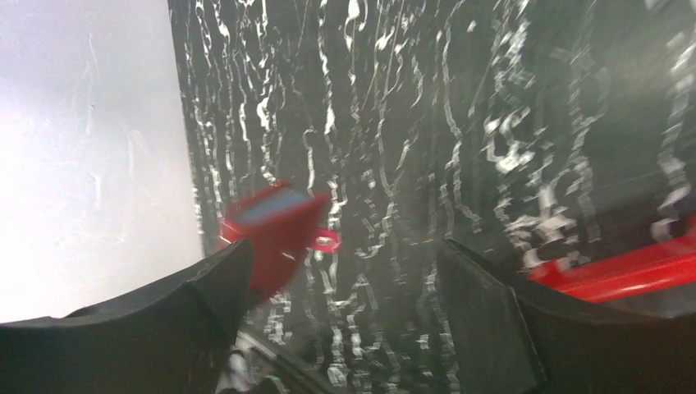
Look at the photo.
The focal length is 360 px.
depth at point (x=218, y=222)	24 inches.
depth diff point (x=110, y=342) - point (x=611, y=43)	-6 inches.
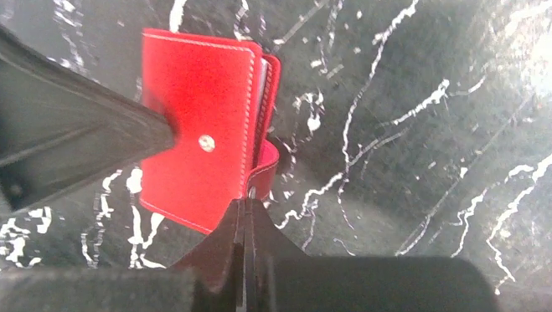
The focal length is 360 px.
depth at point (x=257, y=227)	4 inches.
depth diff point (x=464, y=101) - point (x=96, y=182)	-4 inches.
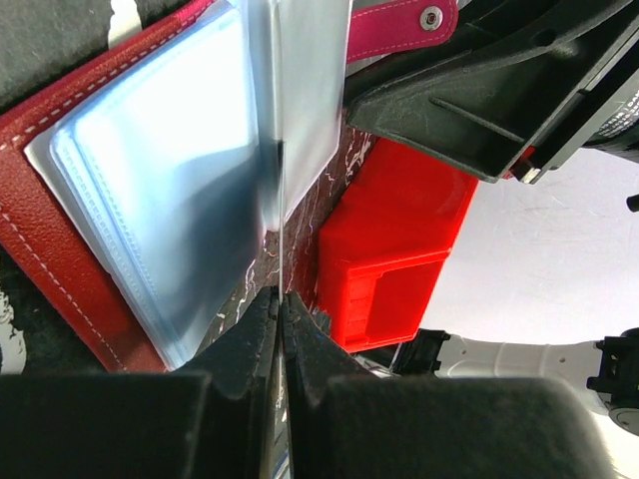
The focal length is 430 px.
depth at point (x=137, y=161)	4 inches.
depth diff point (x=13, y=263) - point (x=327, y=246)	-8 inches.
